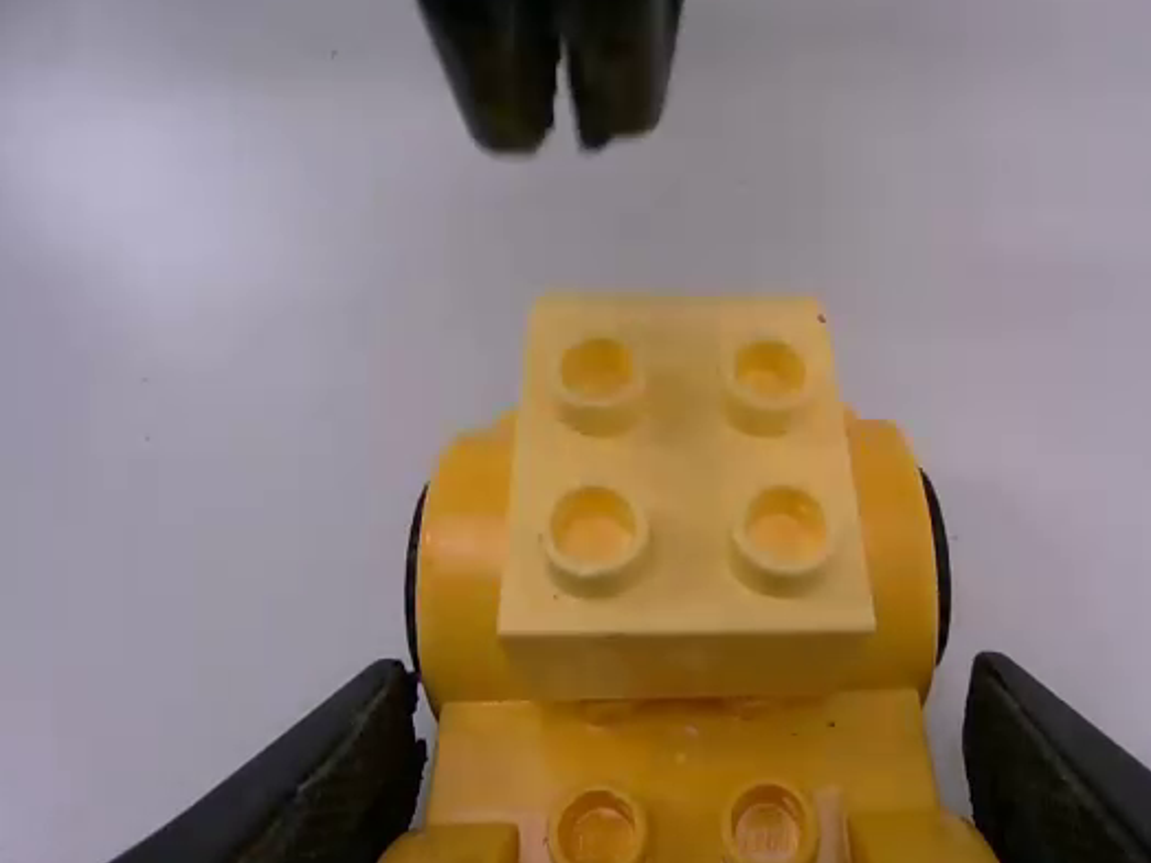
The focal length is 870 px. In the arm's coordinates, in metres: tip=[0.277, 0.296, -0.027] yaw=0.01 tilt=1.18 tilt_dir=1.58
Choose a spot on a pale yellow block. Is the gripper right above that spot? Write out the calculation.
Pale yellow block: at (686, 593)
Where the gripper would land: (694, 710)
Offset right in the image ≈ -0.001 m
Offset up in the image ≈ 0.001 m
Image right, in the arm's axes = (cos(yaw), sin(yaw)) = (cos(0.01), sin(0.01)) = (1.000, 0.010)
Image up, in the arm's axes = (-sin(yaw), cos(yaw)) = (-0.010, 1.000)
Move = offset right · image right + offset up · image up = -0.001 · (1.000, 0.010) + 0.001 · (-0.010, 1.000) = (-0.001, 0.001) m
New position = tip + move = (0.277, 0.296) + (-0.001, 0.001) = (0.276, 0.297) m
Length of the move = √((-0.001)² + 0.001²) = 0.001 m
Lined up (within 0.02 m)? 0.001 < 0.02, so yes
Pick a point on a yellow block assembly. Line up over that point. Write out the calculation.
Yellow block assembly: at (686, 657)
Where the gripper would land: (694, 710)
Offset right in the image ≈ -0.001 m
Offset up in the image ≈ -0.002 m
Image right, in the arm's axes = (cos(yaw), sin(yaw)) = (cos(0.01), sin(0.01)) = (1.000, 0.010)
Image up, in the arm's axes = (-sin(yaw), cos(yaw)) = (-0.010, 1.000)
Move = offset right · image right + offset up · image up = -0.001 · (1.000, 0.010) + (-0.002) · (-0.010, 1.000) = (-0.001, -0.002) m
New position = tip + move = (0.277, 0.296) + (-0.001, -0.002) = (0.276, 0.294) m
Length of the move = √((-0.001)² + (-0.002)²) = 0.002 m
Lined up before moving (within 0.02 m)? 0.002 < 0.02, so yes
